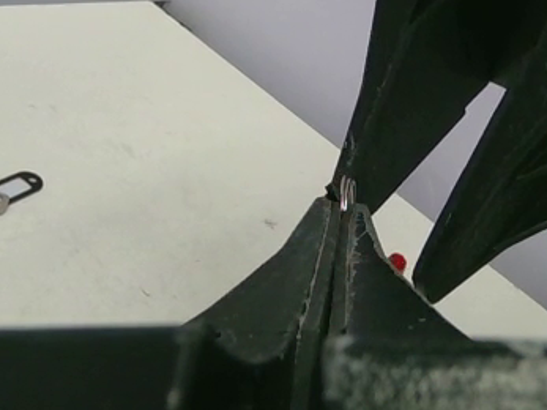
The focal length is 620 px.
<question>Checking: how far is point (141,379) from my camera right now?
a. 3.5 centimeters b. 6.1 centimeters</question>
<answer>a</answer>
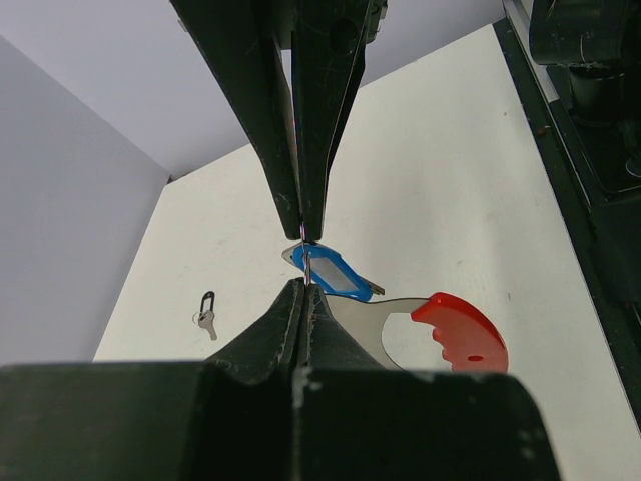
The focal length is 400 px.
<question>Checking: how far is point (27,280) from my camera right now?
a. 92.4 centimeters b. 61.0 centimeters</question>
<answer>b</answer>
